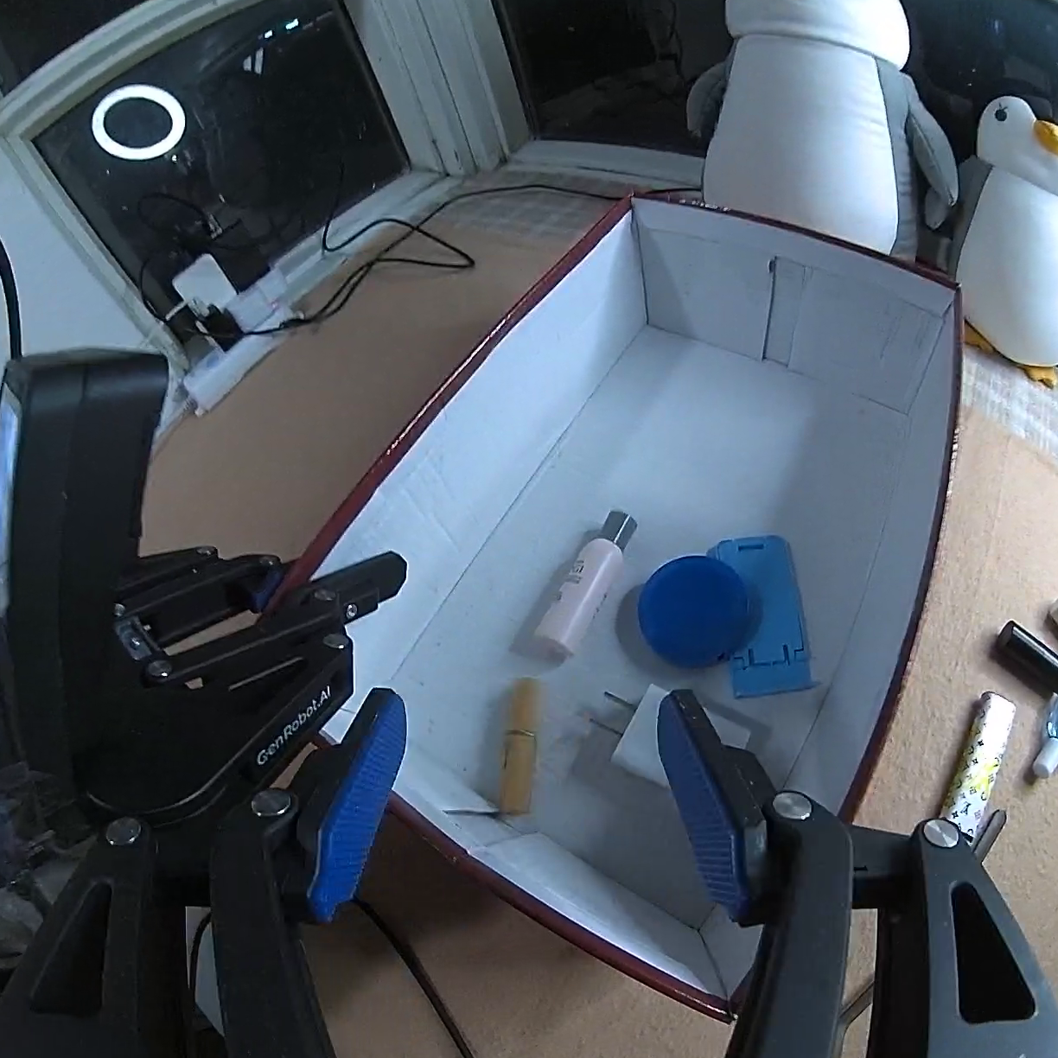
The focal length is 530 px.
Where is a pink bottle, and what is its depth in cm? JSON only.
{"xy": [582, 599], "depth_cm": 23.5}
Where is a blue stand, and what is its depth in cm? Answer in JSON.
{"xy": [770, 623], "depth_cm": 22.2}
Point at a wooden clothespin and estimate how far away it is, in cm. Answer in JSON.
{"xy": [519, 757], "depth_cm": 22.0}
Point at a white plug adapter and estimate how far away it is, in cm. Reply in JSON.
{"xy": [640, 736], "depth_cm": 19.8}
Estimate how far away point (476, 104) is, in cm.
44.9
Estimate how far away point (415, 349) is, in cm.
37.4
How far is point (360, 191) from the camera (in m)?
0.504
